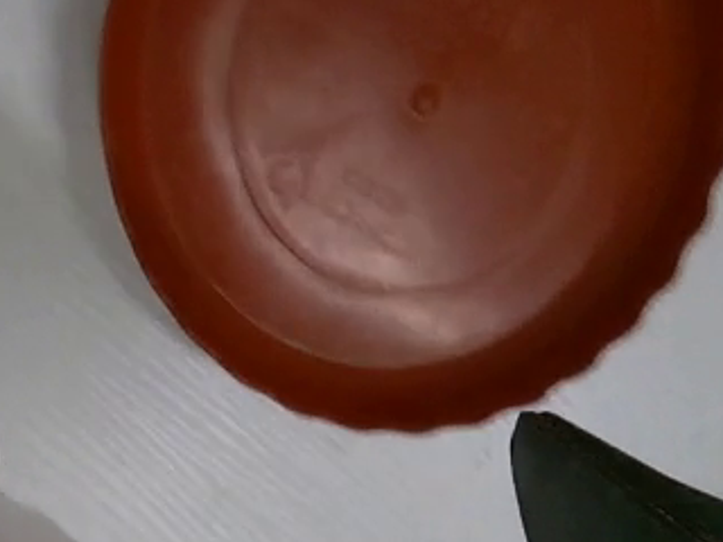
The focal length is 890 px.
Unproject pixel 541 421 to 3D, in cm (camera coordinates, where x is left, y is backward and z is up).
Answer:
(-2.8, -14.3, -2.4)

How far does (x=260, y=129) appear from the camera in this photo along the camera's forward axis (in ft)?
0.743

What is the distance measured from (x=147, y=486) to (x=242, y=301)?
0.058 m

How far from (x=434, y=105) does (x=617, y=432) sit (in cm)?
12.7

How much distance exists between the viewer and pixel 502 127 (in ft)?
0.828

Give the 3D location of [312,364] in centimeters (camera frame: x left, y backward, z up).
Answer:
(1.4, -24.4, -2.6)

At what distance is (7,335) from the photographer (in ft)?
0.697

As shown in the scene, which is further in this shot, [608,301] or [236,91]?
[608,301]

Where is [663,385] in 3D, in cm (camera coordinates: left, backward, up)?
(-9.8, -29.7, -3.8)

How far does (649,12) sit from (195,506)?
7.41 inches

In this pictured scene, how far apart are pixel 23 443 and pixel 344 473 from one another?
0.302 feet

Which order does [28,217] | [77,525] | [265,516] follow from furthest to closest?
[265,516]
[77,525]
[28,217]

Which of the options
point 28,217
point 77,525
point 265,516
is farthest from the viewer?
point 265,516

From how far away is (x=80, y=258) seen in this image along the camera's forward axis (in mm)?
216

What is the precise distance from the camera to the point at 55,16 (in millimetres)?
203

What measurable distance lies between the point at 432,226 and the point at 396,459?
70 mm

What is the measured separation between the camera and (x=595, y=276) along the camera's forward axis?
0.271 m

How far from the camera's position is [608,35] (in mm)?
258

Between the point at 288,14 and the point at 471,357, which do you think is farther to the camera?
the point at 471,357

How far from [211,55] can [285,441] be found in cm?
10.7

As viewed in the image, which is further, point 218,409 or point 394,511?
point 394,511

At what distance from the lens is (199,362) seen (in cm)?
23.4

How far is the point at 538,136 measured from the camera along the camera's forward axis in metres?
0.257
